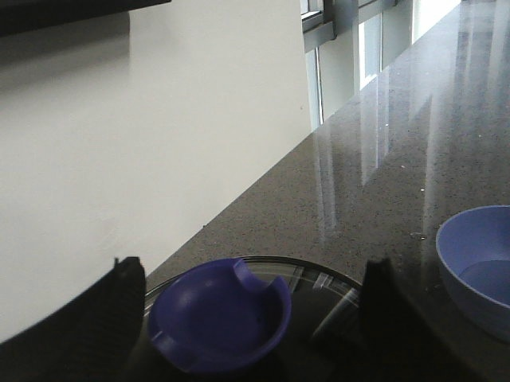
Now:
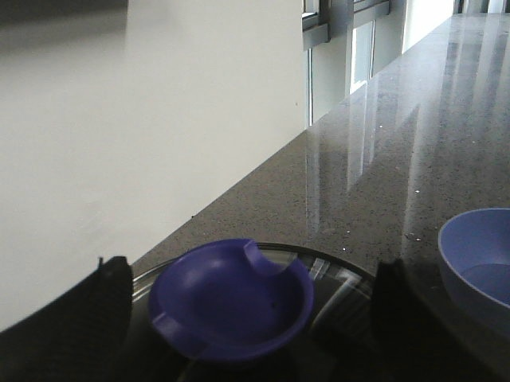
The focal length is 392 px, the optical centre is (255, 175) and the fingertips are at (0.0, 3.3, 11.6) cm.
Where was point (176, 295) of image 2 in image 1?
[173, 314]
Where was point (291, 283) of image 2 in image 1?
[273, 299]
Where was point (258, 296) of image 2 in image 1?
[245, 312]
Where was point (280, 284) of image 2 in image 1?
[265, 300]
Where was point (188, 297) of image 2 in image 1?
[183, 315]
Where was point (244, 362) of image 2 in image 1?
[232, 370]
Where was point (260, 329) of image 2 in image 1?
[245, 342]
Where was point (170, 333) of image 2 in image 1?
[167, 349]
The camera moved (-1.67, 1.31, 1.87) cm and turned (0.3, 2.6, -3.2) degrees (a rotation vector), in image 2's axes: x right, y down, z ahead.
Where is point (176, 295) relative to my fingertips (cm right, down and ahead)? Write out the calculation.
In image 1: (173, 314)
Lens distortion: small
Without the rotation = (173, 314) rotated by (-0.3, -2.6, 3.2) degrees = (146, 313)
Disparity in x = 146 - 176 = -30 px
Pixels from centre = 146 - 255 = -109 px
Depth = (focal length * move right - pixels from centre * move ahead) / disparity = (392 * (-1.67) - (-109) * 1.87) / (-30) = (-654.64 - (-203.83)) / (-30) = -450.81 / (-30) = 15.0 cm
Right of the camera = (x - centre x) * depth / focal length = (176 - 255) * 15.0 / 392 = -3.0 cm
Down from the camera = (y - centre y) * depth / focal length = (295 - 175) * 15.0 / 392 = 4.6 cm
From the fingertips = (right, down, depth) - fingertips = (-3.0, 4.6, 15.0) - (0.0, 3.3, 11.6) = (-3.0, 1.3, 3.4) cm
Between the fingers? no
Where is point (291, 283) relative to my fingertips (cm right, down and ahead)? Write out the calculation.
In image 1: (273, 299)
Lens distortion: small
Without the rotation = (273, 299) rotated by (-0.3, -2.6, 3.2) degrees = (248, 301)
Disparity in x = 248 - 291 = -43 px
Pixels from centre = 248 - 255 = -7 px
Depth = (focal length * move right - pixels from centre * move ahead) / disparity = (392 * (-1.67) - (-7) * 1.87) / (-43) = (-654.64 - (-13.09)) / (-43) = -641.55 / (-43) = 14.9 cm
Right of the camera = (x - centre x) * depth / focal length = (291 - 255) * 14.9 / 392 = 1.4 cm
Down from the camera = (y - centre y) * depth / focal length = (283 - 175) * 14.9 / 392 = 4.1 cm
From the fingertips = (right, down, depth) - fingertips = (1.4, 4.1, 14.9) - (0.0, 3.3, 11.6) = (1.4, 0.8, 3.3) cm
Between the fingers? no
